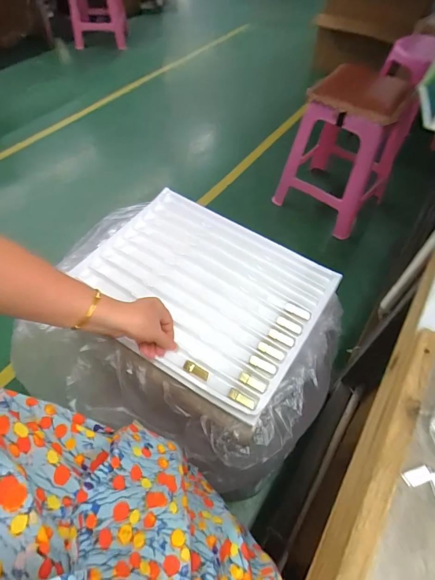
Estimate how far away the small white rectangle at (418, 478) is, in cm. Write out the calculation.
Edges: (401, 476), (434, 476)
True span ~ 2.9 cm
Span in the image = 434 - 401 = 33 px
Focal length ~ 340 px
Distance = focal length * true span / span in the image = 340 * 2.9 / 33 = 29.9 cm
